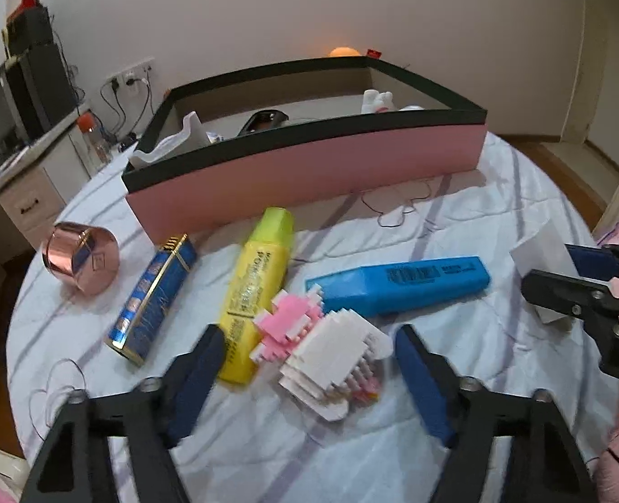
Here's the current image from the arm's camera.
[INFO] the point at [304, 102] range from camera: 32.6 centimeters
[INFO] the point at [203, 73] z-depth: 97.6 centimeters
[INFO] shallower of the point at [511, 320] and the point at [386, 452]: the point at [386, 452]
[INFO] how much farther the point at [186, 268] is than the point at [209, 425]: 5.8 centimeters
